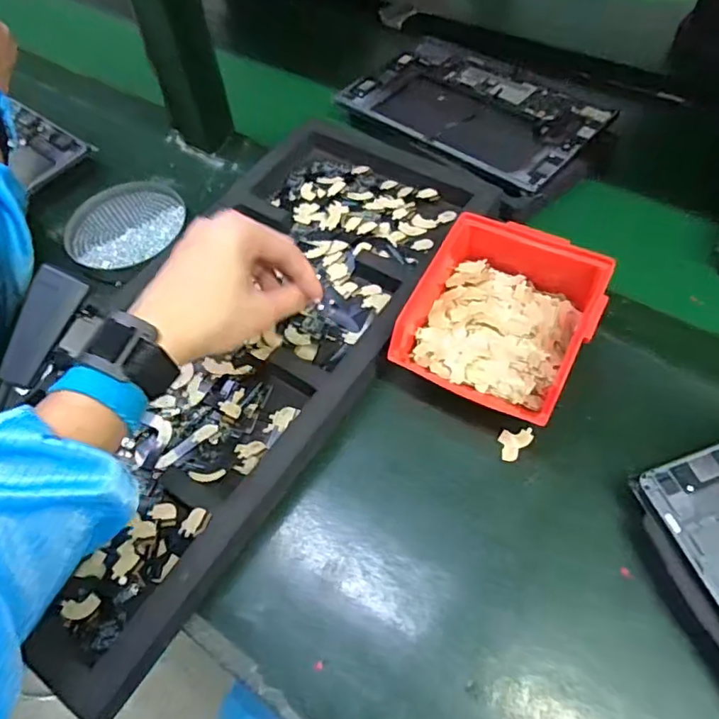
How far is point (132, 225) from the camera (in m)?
0.543
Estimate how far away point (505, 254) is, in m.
0.387
